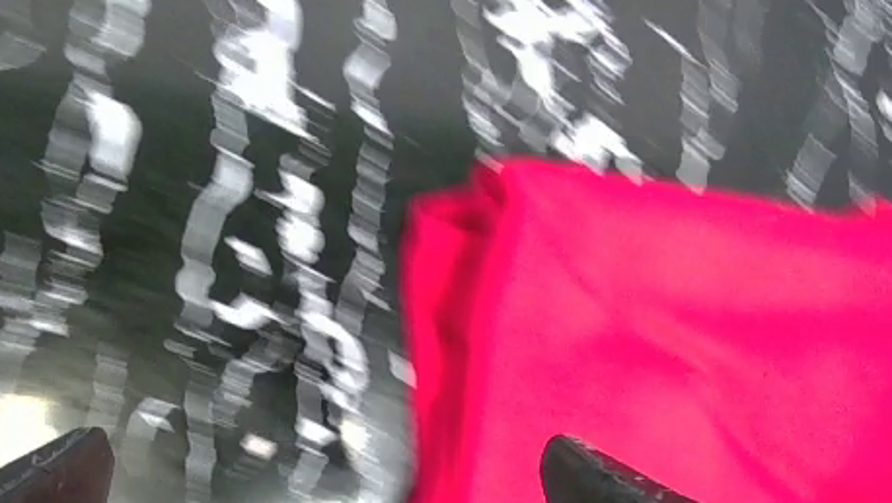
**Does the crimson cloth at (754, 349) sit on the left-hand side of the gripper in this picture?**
no

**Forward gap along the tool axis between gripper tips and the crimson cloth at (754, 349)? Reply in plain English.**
About 10.3cm along the axis.

